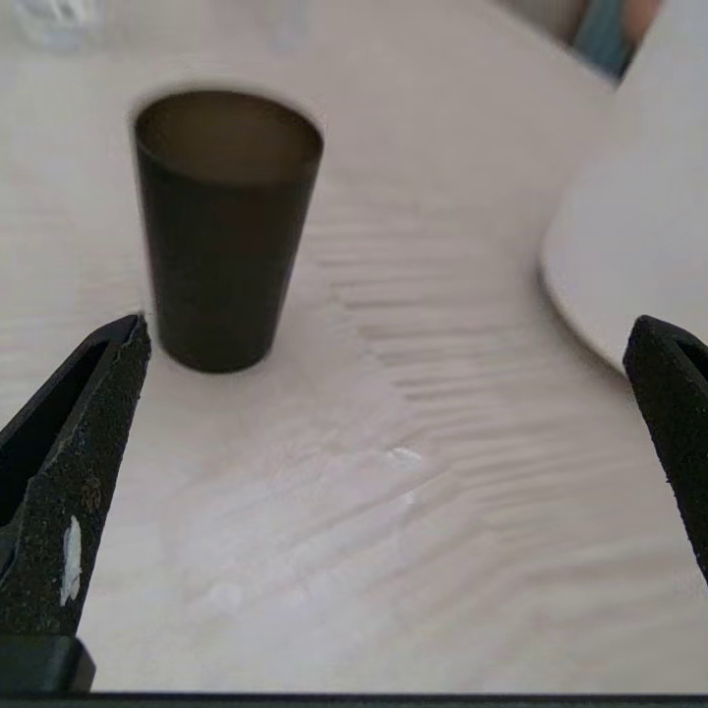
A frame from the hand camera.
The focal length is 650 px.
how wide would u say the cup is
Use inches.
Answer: 2.6 inches
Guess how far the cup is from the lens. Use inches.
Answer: 9.8 inches
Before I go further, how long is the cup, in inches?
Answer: 5.0 inches
